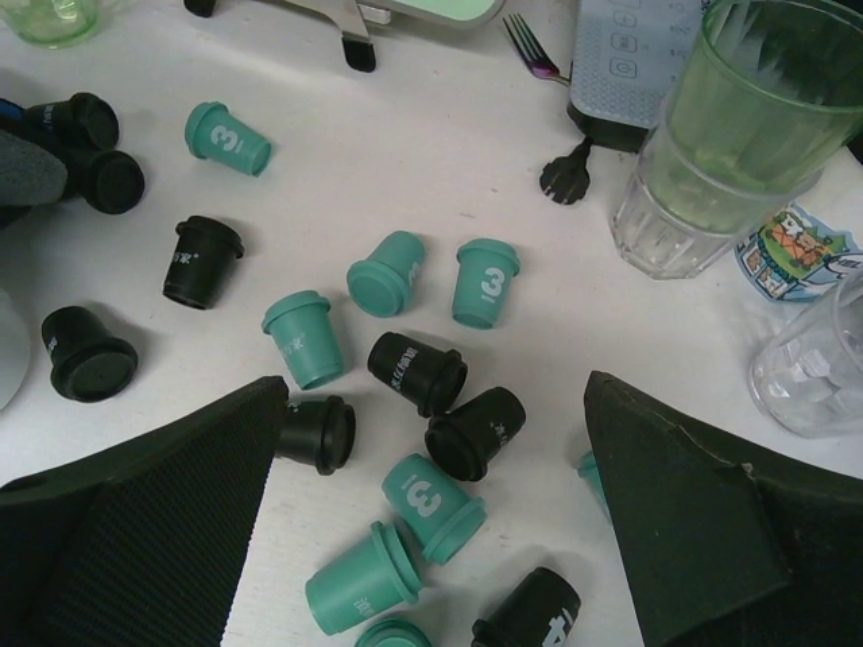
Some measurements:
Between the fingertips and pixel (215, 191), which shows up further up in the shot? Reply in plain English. In the shot, pixel (215, 191) appears further up.
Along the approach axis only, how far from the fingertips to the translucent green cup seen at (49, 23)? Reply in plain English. The translucent green cup seen at (49, 23): 30.0 cm.
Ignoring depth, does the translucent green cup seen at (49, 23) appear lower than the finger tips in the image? No.
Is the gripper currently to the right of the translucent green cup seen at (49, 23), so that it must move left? Yes.
